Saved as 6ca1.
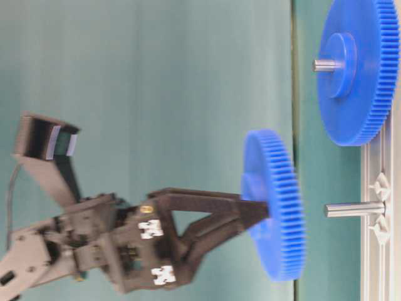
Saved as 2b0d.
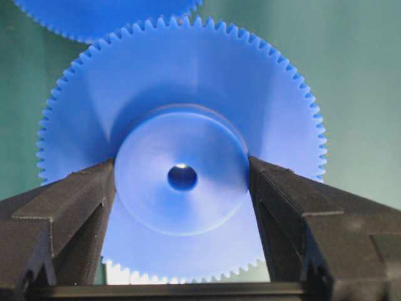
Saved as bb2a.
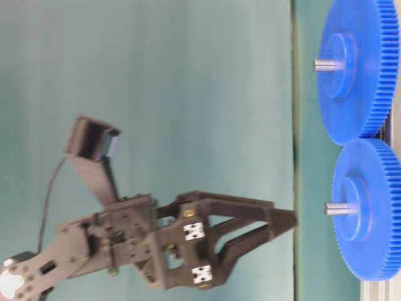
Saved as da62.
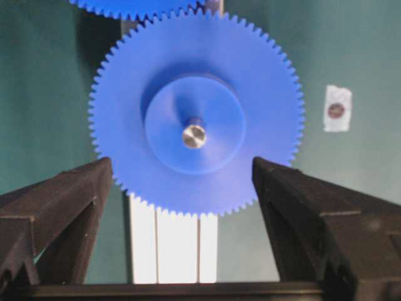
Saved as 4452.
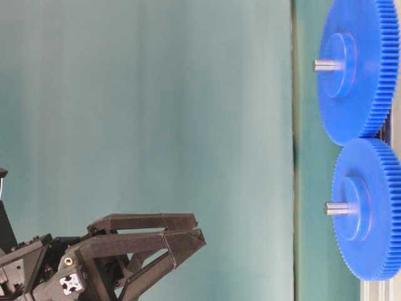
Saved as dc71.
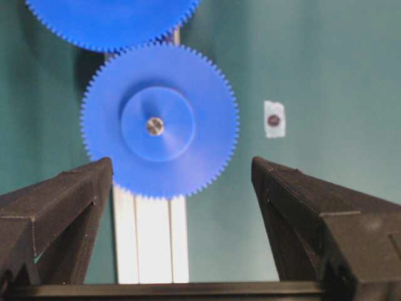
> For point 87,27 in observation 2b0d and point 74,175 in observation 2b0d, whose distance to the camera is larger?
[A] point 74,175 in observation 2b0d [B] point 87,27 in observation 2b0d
B
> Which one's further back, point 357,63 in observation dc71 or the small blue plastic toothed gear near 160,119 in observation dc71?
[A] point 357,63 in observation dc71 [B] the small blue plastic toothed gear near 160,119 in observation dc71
A
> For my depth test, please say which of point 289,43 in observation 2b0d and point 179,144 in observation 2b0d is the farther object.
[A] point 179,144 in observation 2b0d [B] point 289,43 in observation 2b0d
B
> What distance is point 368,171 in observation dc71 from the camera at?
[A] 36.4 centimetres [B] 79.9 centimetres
A
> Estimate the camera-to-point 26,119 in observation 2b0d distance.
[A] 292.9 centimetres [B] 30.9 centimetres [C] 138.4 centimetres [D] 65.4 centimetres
B
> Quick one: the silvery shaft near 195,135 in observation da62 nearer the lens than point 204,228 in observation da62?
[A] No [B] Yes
B
